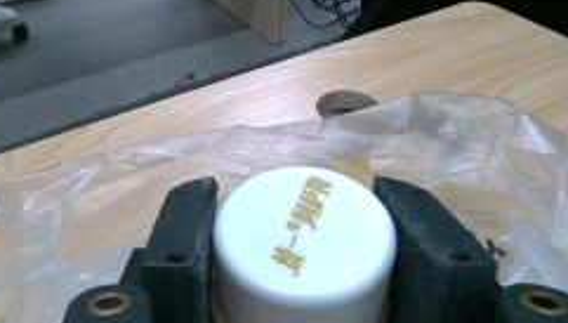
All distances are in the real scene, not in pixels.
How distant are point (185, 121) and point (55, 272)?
214mm

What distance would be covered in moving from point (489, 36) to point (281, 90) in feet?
0.71

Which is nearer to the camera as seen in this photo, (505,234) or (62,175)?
(62,175)

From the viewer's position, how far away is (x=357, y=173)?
250mm

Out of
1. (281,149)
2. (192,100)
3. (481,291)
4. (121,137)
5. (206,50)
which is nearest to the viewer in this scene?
(481,291)

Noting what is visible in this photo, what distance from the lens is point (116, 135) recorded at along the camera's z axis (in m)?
0.37

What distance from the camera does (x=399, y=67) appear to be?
17.84 inches

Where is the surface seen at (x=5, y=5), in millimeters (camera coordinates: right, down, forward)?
(-1019, -570, 1819)

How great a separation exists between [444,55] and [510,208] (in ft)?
0.79

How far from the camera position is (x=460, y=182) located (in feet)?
0.90

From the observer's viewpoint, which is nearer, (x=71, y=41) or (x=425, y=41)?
(x=425, y=41)

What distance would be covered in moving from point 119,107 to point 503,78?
3.829 ft

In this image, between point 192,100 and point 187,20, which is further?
point 187,20

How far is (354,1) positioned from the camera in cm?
181.2

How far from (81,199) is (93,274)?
0.117 feet

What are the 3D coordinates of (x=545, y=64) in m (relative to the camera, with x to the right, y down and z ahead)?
(0.225, -0.083, 0.467)

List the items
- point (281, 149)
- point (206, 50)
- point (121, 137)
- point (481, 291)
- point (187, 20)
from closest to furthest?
1. point (481, 291)
2. point (281, 149)
3. point (121, 137)
4. point (206, 50)
5. point (187, 20)

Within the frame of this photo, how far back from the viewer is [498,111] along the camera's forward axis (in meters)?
0.25

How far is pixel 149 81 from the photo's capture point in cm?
152.2

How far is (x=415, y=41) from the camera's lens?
1.609ft

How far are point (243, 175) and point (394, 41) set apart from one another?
0.994 feet

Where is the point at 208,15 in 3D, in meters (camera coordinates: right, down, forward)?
(-0.276, -0.524, 1.859)

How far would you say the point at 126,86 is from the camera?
149.5 centimetres
